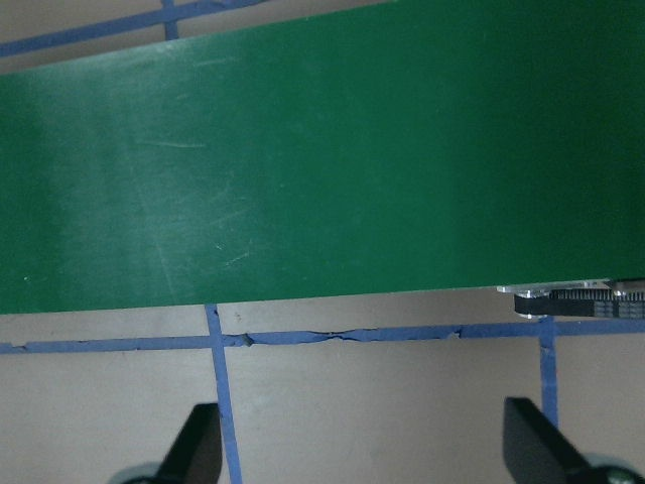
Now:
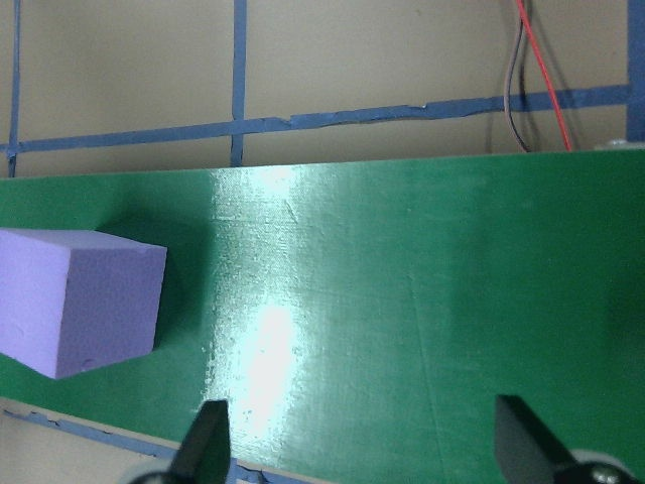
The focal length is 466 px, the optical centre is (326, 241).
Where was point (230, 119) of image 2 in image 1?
[159, 7]
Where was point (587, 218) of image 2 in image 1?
[503, 36]
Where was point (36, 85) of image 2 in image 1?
out of view
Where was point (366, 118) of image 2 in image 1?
out of view
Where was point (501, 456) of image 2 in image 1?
on the gripper
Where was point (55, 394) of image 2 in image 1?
[37, 294]
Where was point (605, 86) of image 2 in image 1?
out of view
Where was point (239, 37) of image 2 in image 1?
out of view
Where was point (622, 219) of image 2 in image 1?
[529, 32]
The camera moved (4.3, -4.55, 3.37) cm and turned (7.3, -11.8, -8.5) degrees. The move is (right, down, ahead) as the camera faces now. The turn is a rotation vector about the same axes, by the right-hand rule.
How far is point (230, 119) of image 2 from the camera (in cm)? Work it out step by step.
Same point in image 1: (159, 7)
Lens distortion: small
With the camera's turn undone = (159, 7) rotated by (-7.3, 11.8, 8.5) degrees = (295, 72)
Shift in x = 295 - 230 = 65 px
Pixels from centre = 295 - 326 = -31 px
Depth = (focal length * move right - pixels from centre * move ahead) / shift = (466 * 4.3 - (-31) * 3.37) / 65 = (2003.8 - (-104.47)) / 65 = 2108.27 / 65 = 32.4 cm
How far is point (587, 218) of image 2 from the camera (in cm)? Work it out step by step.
Same point in image 1: (503, 36)
Lens distortion: small
With the camera's turn undone = (503, 36) rotated by (-7.3, 11.8, 8.5) degrees = (640, 122)
Shift in y = 122 - 218 = -96 px
Pixels from centre = 122 - 241 = -119 px
Depth = (focal length * move down - pixels from centre * move ahead) / shift = (466 * (-4.55) - (-119) * 3.37) / (-96) = (-2120.3 - (-401.03)) / (-96) = -1719.27 / (-96) = 17.9 cm
